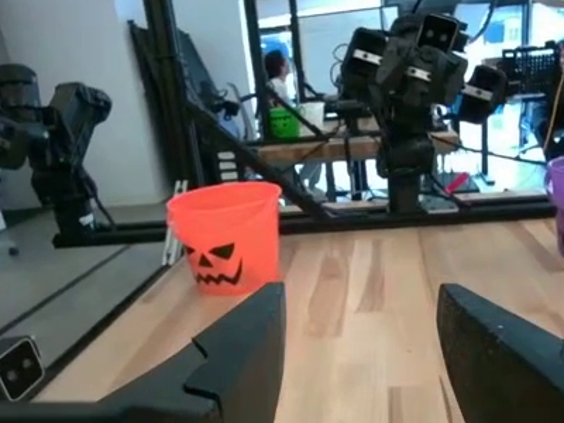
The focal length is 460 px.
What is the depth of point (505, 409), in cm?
7.6
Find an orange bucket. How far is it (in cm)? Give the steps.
Location: (224, 215)
Opposite edges: (178, 238), (278, 238)
Span in pixels = 278 - 178 = 100 px
Real span ≈ 12.3 cm
Depth = focal length * real span / span in pixels = 460 * 12.3 / 100 = 56.6 cm
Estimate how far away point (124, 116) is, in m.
4.032
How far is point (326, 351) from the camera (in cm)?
43.0
